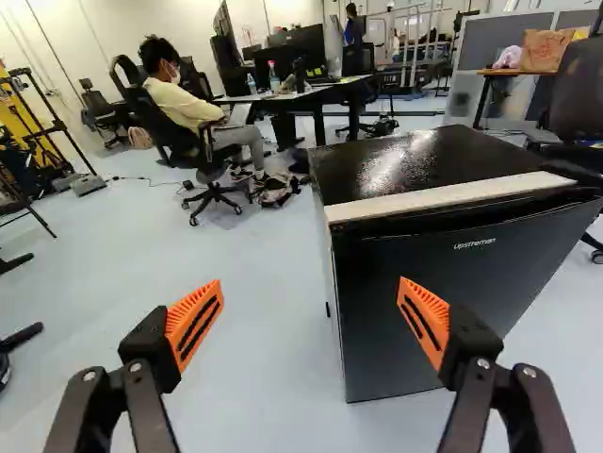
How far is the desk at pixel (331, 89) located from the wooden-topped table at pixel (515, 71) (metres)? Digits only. 1.85
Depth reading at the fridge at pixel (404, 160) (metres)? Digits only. 0.51
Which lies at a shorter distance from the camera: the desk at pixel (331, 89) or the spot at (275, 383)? spot at (275, 383)
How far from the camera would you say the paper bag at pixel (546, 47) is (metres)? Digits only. 1.86
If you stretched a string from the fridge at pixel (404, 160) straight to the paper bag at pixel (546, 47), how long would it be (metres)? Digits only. 2.75
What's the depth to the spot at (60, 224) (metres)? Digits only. 2.50
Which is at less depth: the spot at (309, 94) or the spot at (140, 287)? spot at (140, 287)
